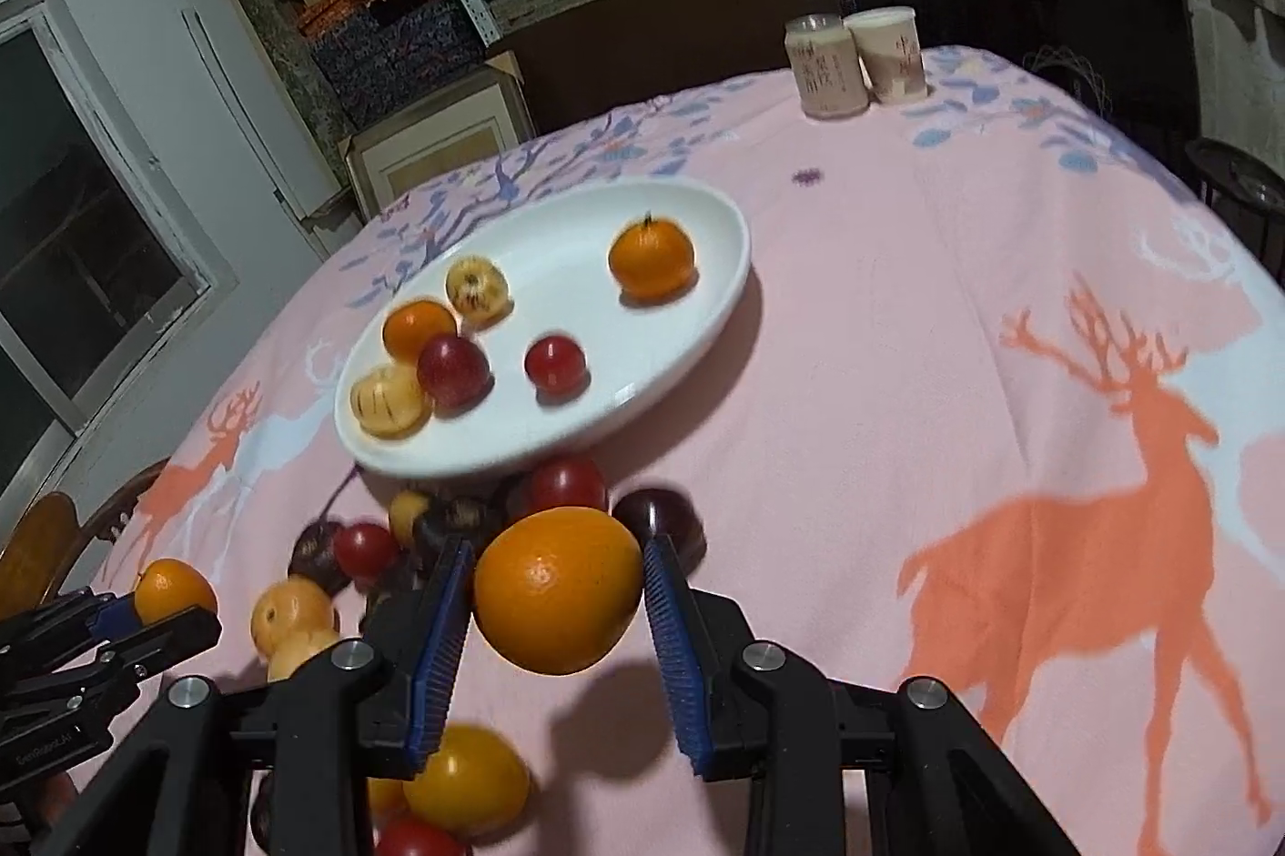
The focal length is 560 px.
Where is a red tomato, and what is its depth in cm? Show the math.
Position in the image: (564, 480)
Edge pixels: (528, 486), (604, 483)
Span in pixels = sqrt((604 - 528)**2 + (486 - 483)**2) = 76 px
Real span ~ 2.9 cm
Depth = focal length * real span / span in pixels = 560 * 2.9 / 76 = 21.4 cm
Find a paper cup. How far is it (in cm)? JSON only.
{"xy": [887, 45], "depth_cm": 34.7}
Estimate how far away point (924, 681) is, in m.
0.07
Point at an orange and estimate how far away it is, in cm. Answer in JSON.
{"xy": [559, 583], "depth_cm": 11.2}
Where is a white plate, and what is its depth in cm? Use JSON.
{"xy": [549, 246], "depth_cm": 39.3}
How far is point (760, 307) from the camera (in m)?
0.27
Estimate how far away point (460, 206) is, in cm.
58.5
